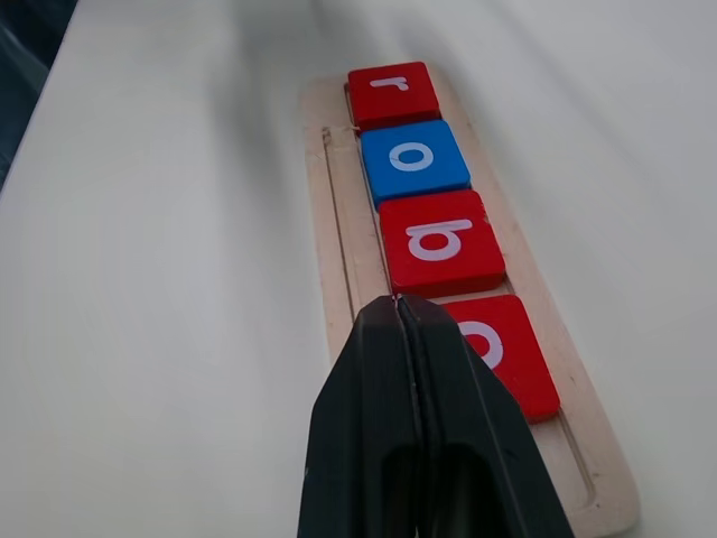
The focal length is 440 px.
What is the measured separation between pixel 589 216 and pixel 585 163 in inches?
1.00

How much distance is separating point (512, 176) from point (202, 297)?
11.3 cm

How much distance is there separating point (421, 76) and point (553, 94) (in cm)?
5.9

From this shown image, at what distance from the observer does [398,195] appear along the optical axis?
13.3 centimetres

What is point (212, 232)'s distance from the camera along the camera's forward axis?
0.495 feet

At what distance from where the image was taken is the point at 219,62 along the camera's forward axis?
20.7 centimetres

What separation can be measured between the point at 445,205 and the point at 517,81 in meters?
0.093

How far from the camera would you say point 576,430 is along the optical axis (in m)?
0.101

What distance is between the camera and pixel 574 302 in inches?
5.08

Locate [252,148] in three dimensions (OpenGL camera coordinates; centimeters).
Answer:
(-3.9, 4.7, -17.3)

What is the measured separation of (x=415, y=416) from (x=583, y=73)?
18.4 centimetres

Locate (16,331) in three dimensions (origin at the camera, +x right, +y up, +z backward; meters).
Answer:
(-0.103, -0.019, -0.134)

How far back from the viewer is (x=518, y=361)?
0.324 feet

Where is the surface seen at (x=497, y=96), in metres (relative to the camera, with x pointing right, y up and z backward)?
(0.060, 0.071, -0.181)

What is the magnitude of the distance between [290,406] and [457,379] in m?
0.063

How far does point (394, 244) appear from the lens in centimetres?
12.2

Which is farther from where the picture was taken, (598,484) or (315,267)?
(315,267)

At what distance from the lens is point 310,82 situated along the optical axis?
0.635ft

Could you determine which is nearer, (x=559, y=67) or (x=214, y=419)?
(x=214, y=419)

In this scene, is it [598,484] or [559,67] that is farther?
[559,67]

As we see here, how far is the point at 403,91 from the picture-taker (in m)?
0.159
